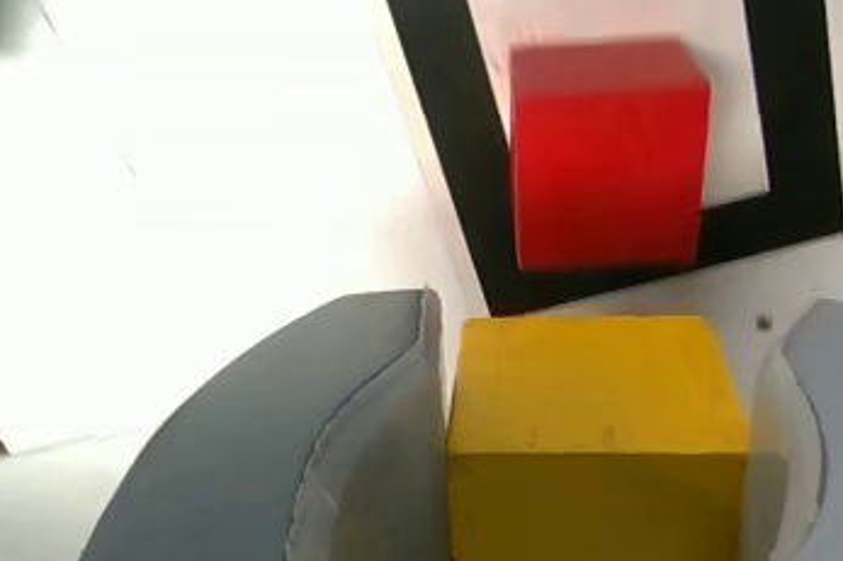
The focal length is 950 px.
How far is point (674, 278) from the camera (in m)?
0.260
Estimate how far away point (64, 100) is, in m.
0.238
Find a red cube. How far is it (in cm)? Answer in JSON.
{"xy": [610, 117], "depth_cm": 19.6}
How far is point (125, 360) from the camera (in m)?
0.280
